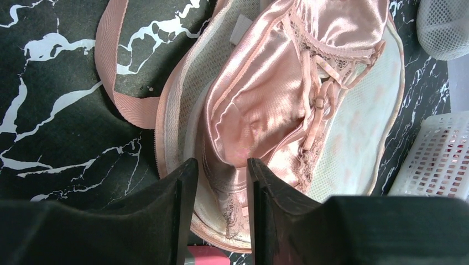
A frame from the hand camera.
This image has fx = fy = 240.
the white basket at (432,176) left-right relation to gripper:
right
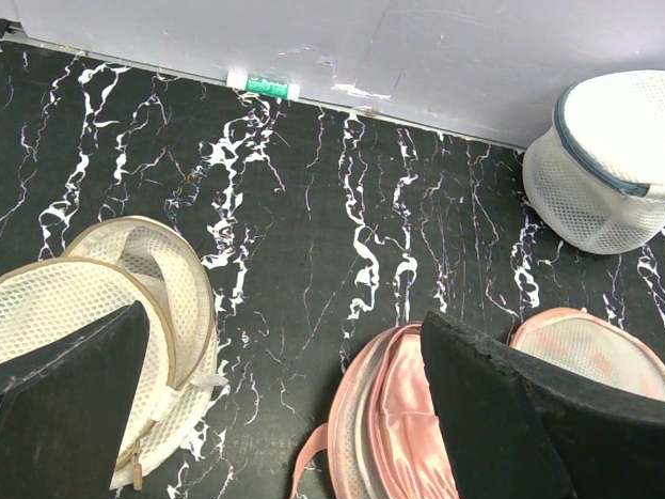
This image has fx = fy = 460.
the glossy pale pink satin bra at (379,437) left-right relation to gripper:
right
